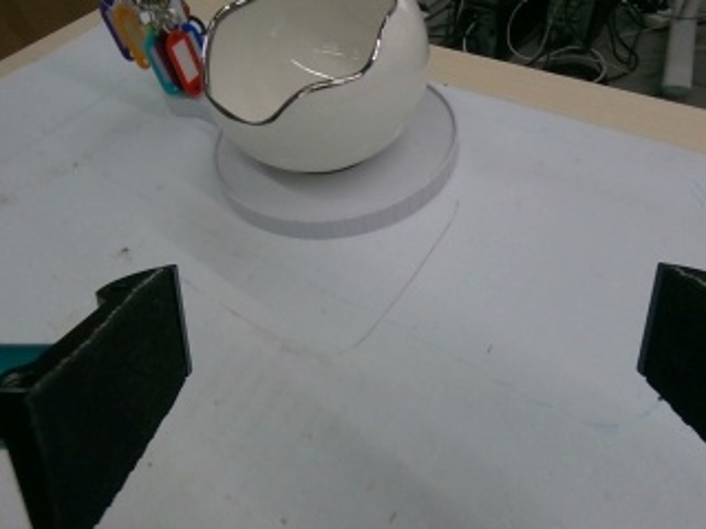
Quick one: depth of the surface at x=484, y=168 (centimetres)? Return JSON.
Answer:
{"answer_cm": 31}
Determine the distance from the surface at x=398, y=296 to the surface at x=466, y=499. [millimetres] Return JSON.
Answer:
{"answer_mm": 103}
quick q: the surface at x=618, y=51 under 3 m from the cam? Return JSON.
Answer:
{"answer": true}
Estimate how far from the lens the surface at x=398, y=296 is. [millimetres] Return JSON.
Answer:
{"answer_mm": 257}
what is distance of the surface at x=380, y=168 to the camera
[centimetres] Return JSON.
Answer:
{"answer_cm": 30}
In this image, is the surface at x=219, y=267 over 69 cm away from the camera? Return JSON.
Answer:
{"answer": false}
